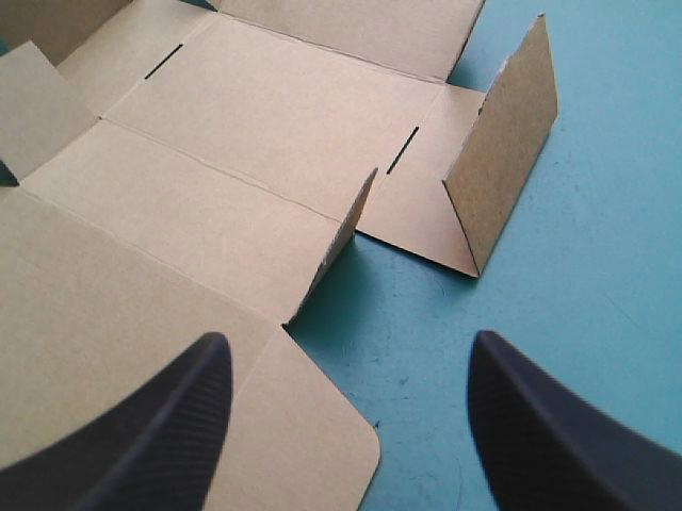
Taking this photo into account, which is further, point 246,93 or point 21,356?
point 246,93

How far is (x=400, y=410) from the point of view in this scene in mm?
346

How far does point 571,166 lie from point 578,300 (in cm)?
12.4

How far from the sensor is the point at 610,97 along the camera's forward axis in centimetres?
48.4

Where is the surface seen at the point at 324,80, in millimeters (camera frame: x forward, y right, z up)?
(517, -15, 148)

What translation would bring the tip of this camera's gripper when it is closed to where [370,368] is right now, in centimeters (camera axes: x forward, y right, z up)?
(23.9, 2.0, -6.3)

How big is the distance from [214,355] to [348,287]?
291mm

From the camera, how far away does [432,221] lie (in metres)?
0.422

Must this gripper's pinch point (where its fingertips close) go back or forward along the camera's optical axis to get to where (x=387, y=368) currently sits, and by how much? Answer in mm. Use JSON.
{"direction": "forward", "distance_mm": 238}

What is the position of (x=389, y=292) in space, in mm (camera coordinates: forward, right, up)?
(391, 37, -46)

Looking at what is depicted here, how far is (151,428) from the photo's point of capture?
8.0cm

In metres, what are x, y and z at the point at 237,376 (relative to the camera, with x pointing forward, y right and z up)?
(0.361, -0.070, -0.100)

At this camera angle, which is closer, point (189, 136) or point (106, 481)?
point (106, 481)

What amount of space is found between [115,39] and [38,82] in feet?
0.444

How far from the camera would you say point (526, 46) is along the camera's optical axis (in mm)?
392

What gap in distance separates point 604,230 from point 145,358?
35.4 cm

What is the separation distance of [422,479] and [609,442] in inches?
10.86

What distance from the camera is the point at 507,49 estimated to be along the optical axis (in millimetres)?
527

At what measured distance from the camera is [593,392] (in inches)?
13.58

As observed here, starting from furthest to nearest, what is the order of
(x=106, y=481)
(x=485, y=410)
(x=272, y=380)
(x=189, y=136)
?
(x=189, y=136) → (x=272, y=380) → (x=485, y=410) → (x=106, y=481)

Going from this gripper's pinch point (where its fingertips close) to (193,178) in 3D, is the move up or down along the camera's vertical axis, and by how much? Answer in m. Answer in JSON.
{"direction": "up", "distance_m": 0.078}

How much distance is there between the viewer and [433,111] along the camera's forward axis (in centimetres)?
48.6

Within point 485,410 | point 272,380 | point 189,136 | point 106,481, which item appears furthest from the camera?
point 189,136

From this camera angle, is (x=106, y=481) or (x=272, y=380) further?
(x=272, y=380)

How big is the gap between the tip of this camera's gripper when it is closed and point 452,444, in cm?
24.4

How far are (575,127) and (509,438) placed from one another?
43.1cm

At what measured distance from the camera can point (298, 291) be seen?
1.300ft
